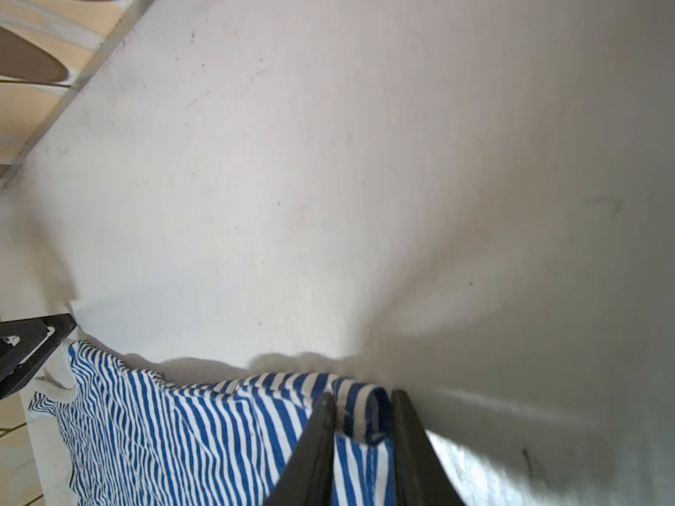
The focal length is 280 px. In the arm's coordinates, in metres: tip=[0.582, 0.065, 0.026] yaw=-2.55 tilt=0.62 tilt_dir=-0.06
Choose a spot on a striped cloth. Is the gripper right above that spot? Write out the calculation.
Striped cloth: pixel (164, 443)
Where the gripper would land: (357, 408)
Gap right in the picture ≈ -0.160 m
Gap up in the picture ≈ -0.084 m
Picture right, in the arm's axes = (cos(yaw), sin(yaw)) = (cos(-2.55), sin(-2.55)) = (-0.830, -0.558)
Picture up, in the arm's axes = (-sin(yaw), cos(yaw)) = (0.558, -0.830)
Move = gap right × picture right + gap up × picture up = -0.160 × (-0.830, -0.558) + (-0.084) × (0.558, -0.830) = (0.086, 0.159) m
New position = tip + move = (0.582, 0.065) + (0.086, 0.159) = (0.668, 0.224) m
Distance to move = √(0.086² + 0.159²) = 0.181 m
Lined up (within 0.02 m)? 0.181 ≥ 0.02, so no
